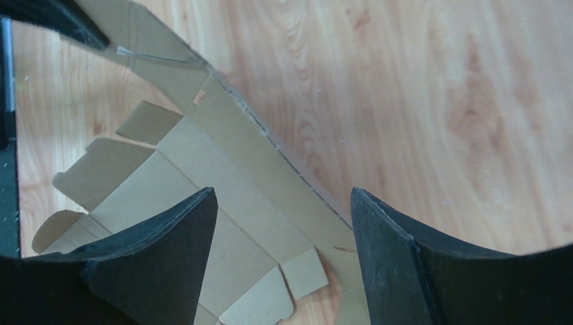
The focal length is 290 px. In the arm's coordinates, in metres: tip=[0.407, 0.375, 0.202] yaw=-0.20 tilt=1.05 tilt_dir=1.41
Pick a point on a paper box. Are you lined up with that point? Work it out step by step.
Paper box: at (199, 148)
Where the gripper would land if lowered straight down: (289, 204)
Offset right in the image: about -0.082 m
Offset up in the image: about 0.050 m
Image right, in the arm's axes = (cos(yaw), sin(yaw)) = (cos(-0.20), sin(-0.20)) = (0.980, -0.199)
Image up, in the arm's axes = (-sin(yaw), cos(yaw)) = (0.199, 0.980)
Move = offset right * image right + offset up * image up = -0.082 * (0.980, -0.199) + 0.050 * (0.199, 0.980) = (-0.070, 0.065) m
New position = tip + move = (0.407, 0.375) + (-0.070, 0.065) = (0.337, 0.440) m
Distance to move = sqrt((-0.070)^2 + 0.065^2) = 0.096 m
Lined up (within 0.02 m)? 0.096 >= 0.02, so no
